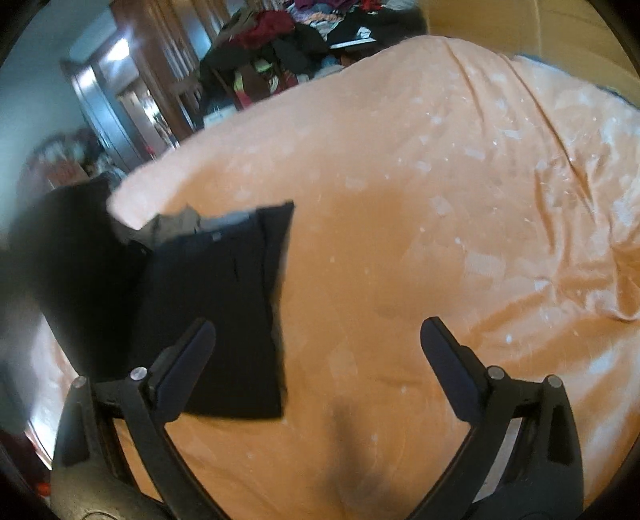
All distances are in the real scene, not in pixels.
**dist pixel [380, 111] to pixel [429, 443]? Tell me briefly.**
Close to 21.2in.

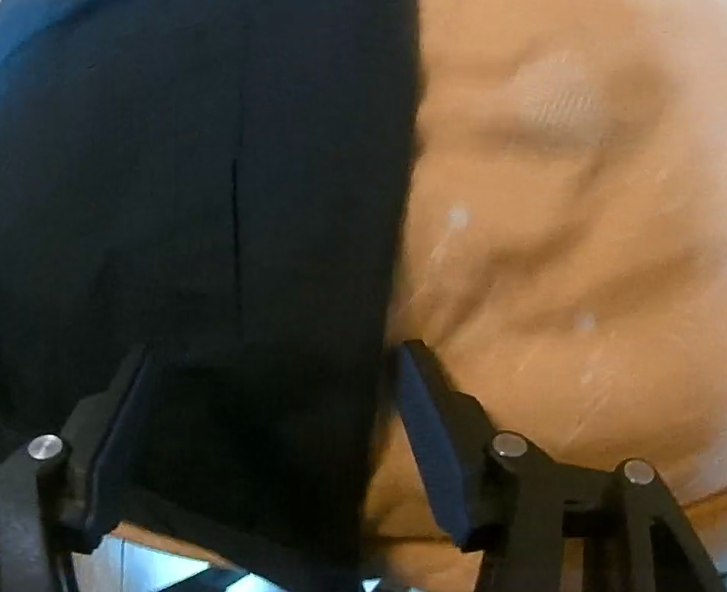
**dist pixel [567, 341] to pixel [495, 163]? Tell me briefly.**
Close to 2.1in.

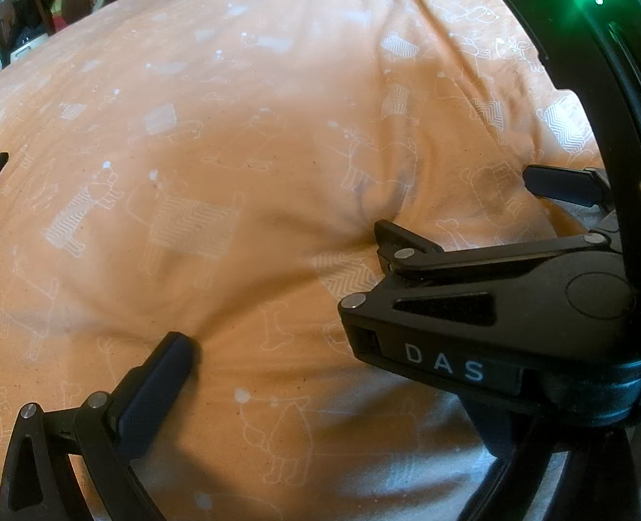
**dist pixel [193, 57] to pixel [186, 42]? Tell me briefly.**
Close to 1.3in.

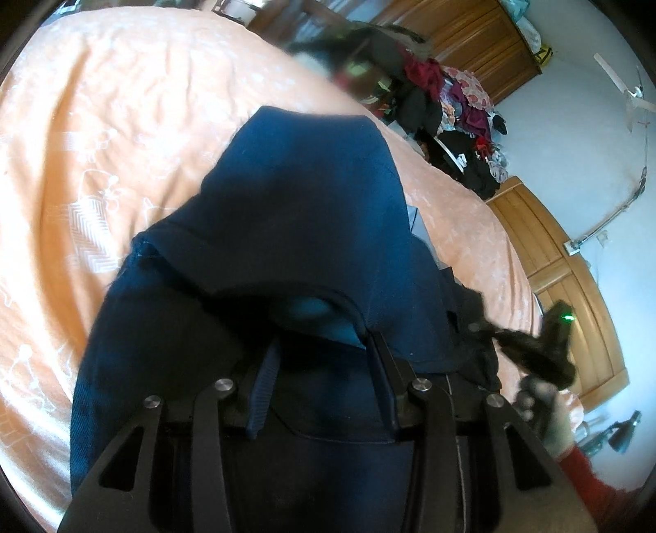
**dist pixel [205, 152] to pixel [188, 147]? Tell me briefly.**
Close to 0.6in.

